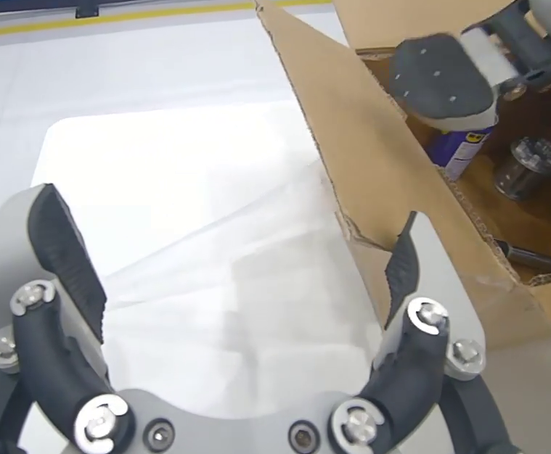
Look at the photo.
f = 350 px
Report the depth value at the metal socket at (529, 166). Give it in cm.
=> 39.6 cm
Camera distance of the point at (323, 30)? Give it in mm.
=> 1916 mm
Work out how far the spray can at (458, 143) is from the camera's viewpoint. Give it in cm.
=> 38.6 cm
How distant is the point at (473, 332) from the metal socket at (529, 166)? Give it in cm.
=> 38.0 cm
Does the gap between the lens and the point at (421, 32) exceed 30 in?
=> No
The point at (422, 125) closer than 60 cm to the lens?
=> Yes
